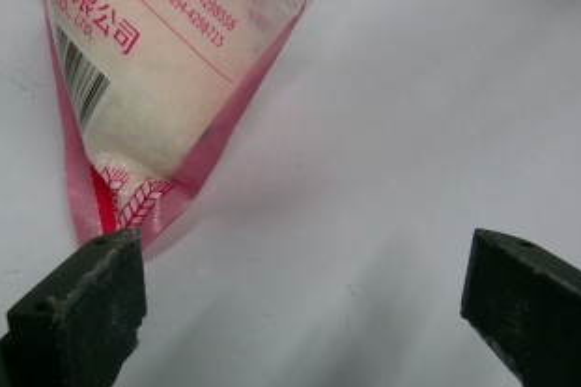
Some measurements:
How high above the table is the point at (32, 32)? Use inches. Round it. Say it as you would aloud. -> zero inches
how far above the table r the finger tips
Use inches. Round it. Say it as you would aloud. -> one inch
